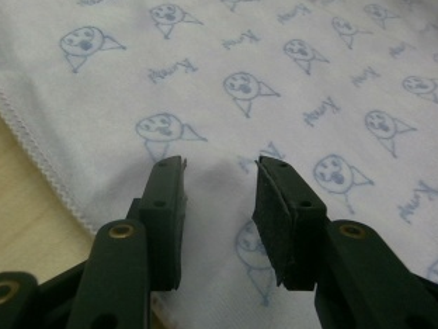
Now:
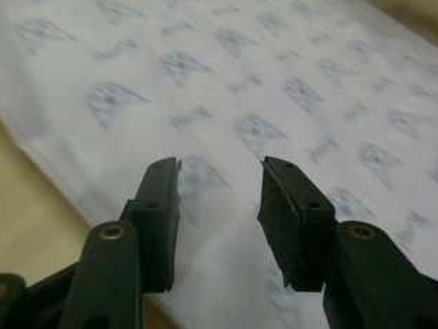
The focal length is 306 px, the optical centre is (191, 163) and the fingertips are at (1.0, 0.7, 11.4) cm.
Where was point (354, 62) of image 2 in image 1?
[368, 25]
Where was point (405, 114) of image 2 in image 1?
[423, 80]
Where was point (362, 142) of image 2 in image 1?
[369, 107]
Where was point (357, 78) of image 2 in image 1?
[370, 41]
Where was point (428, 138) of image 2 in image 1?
out of view
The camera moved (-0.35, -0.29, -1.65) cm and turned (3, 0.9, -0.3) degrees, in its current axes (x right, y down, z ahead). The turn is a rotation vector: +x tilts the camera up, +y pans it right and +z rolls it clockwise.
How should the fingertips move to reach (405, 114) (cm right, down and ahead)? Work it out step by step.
Same point in image 1: (423, 80)
Lens distortion: too large to triangulate
Depth ≈ 23.6 cm
Right of the camera ≈ 16.7 cm
Down from the camera ≈ -3.8 cm
Offset = (right, down, depth) - fingertips = (16.7, -3.8, 23.6) - (1.0, 0.7, 11.4) = (15.7, -4.5, 12.2) cm
Between the fingers? no
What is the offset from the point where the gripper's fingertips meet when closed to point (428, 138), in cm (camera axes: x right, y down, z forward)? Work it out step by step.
Same point in image 1: out of view, so can't triangulate
Depth ≈ 22.5 cm
Right of the camera ≈ 17.7 cm
Down from the camera ≈ -1.9 cm
Offset = (right, down, depth) - fingertips = (17.7, -1.9, 22.5) - (1.0, 0.7, 11.4) = (16.7, -2.6, 11.1) cm
Between the fingers? no
